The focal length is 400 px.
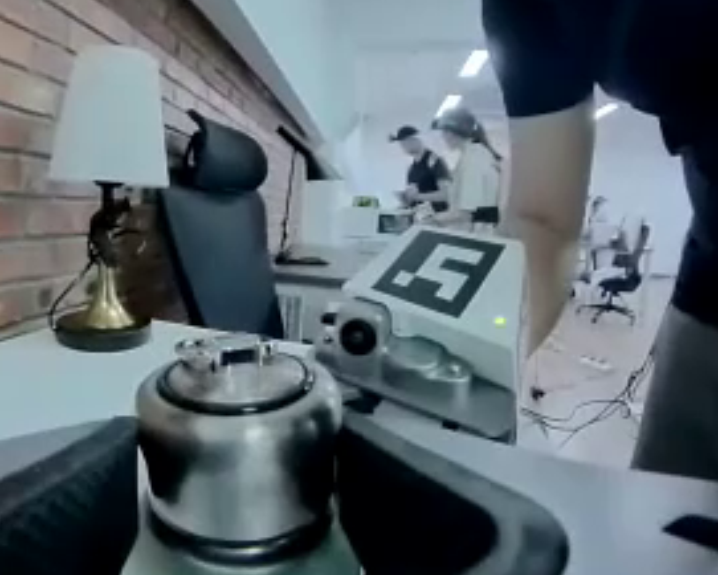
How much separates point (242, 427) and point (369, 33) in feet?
11.29

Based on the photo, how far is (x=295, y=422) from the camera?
102 mm

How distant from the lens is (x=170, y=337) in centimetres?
53.2

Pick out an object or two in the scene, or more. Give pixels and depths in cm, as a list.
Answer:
- lid (229, 435): 9.4 cm

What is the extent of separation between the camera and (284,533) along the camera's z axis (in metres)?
0.11

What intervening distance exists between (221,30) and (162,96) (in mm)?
322

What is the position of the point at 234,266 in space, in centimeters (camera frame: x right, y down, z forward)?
(-28.5, -4.6, 89.3)

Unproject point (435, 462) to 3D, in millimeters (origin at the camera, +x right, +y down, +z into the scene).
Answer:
(19, 41, 96)

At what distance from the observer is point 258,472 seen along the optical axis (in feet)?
0.32

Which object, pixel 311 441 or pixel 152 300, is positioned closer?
pixel 311 441

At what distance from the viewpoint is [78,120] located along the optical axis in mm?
355

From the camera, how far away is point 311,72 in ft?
5.56

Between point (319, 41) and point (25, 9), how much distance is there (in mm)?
1714

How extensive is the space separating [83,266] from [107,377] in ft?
0.93

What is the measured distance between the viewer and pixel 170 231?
653 mm

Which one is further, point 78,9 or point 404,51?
point 404,51

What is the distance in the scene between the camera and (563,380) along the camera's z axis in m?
2.74

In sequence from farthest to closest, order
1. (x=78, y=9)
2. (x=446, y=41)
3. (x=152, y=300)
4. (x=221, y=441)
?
1. (x=446, y=41)
2. (x=152, y=300)
3. (x=78, y=9)
4. (x=221, y=441)
